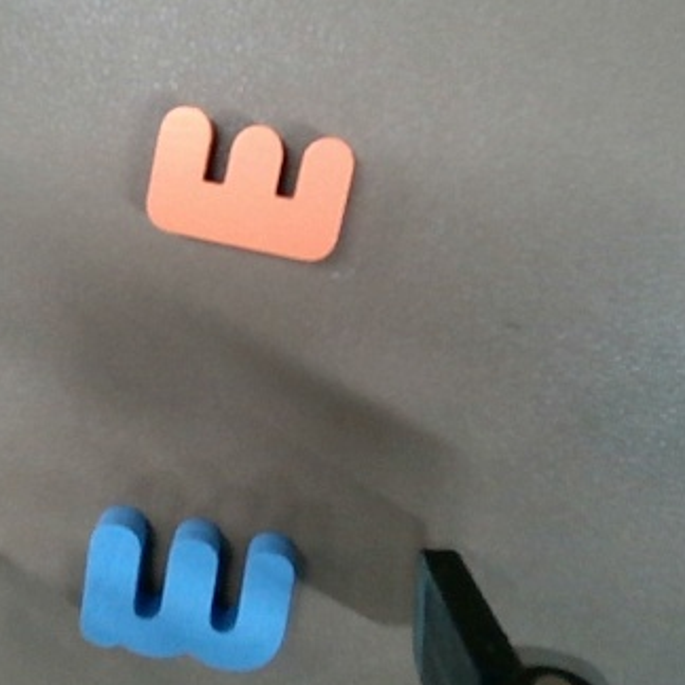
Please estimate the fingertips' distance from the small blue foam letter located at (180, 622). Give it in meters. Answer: 0.020
